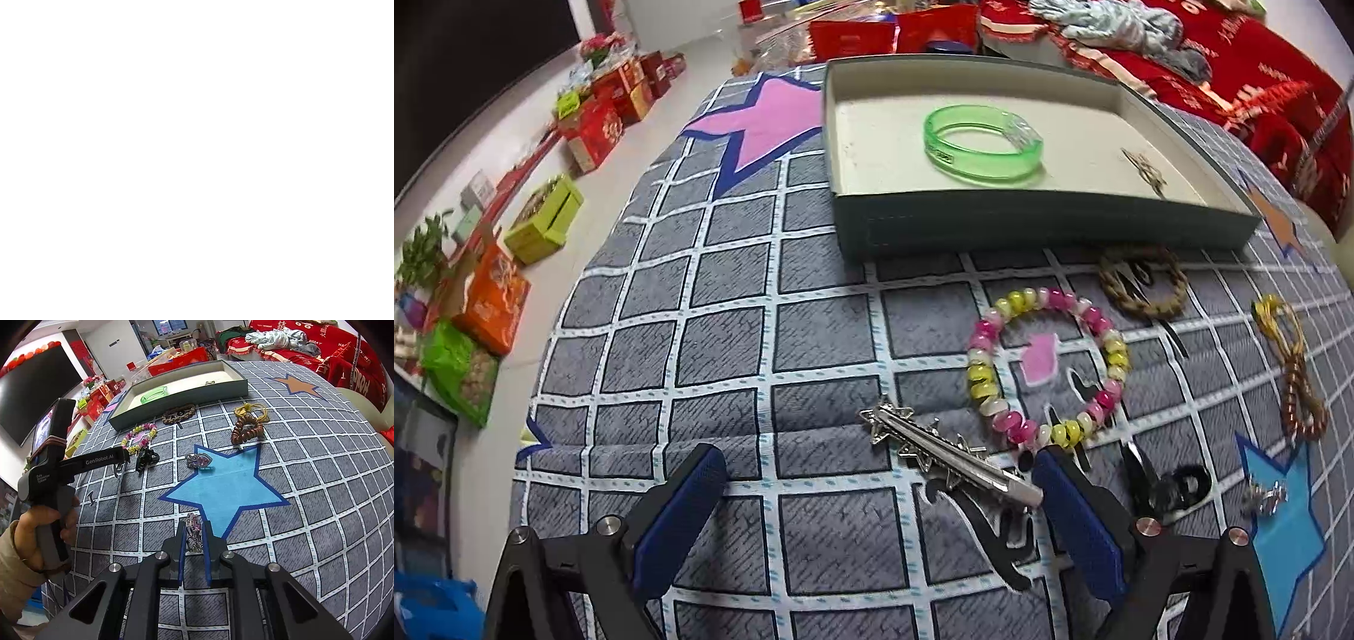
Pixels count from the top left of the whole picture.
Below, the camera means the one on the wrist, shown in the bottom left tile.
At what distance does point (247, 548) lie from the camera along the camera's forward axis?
12.3 cm

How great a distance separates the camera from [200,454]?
0.17 metres

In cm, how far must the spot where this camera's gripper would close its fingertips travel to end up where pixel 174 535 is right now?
2.9

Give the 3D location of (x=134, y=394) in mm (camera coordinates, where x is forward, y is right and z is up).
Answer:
(383, -184, 295)

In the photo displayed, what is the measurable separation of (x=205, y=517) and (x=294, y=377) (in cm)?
44.1

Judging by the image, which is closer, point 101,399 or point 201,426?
point 201,426

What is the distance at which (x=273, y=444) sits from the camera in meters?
0.17

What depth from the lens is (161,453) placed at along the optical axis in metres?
0.21

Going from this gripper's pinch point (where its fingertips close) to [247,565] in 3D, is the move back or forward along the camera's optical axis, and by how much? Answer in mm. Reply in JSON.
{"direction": "back", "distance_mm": 63}

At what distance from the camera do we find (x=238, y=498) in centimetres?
14.9

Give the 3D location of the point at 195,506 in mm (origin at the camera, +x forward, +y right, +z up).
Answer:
(158, 3, -19)

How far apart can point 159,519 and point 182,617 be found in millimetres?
108

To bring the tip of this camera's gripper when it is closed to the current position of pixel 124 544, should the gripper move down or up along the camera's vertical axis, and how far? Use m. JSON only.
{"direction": "down", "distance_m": 0.029}

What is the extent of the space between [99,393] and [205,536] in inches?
109.92

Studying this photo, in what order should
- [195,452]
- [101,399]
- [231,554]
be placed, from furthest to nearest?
[101,399] > [195,452] > [231,554]

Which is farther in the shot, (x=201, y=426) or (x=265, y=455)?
(x=201, y=426)

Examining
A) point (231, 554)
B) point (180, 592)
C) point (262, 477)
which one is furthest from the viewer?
point (262, 477)

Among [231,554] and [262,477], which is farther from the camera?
[262,477]

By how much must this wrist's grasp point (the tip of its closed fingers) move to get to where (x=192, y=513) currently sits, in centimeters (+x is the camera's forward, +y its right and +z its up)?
(2.5, -0.2, 1.1)

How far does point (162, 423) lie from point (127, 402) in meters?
0.20

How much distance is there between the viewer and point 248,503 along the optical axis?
144 millimetres

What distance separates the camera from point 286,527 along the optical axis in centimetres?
12.1

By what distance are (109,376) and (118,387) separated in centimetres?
175.7

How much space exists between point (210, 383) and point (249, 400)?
11.7 cm

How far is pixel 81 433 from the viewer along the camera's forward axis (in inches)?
55.30

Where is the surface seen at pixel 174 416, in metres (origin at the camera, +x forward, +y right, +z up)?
(0.255, -0.035, 0.131)

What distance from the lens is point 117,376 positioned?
321.9cm
